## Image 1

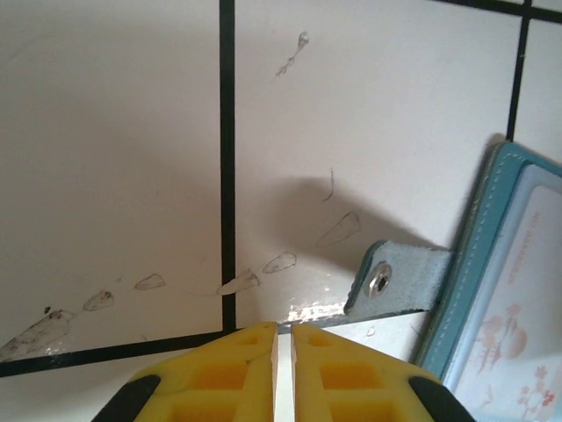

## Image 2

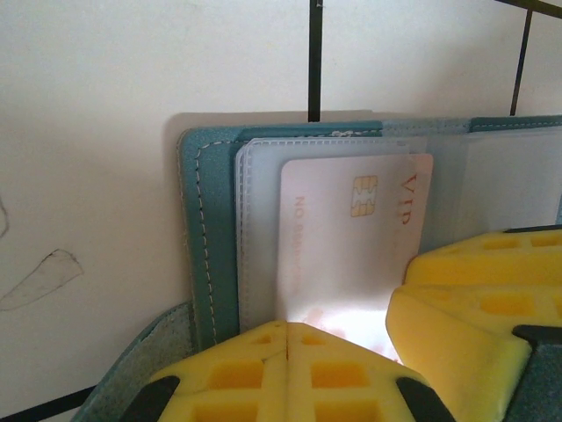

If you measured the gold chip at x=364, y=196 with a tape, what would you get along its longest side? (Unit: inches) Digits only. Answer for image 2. 0.5
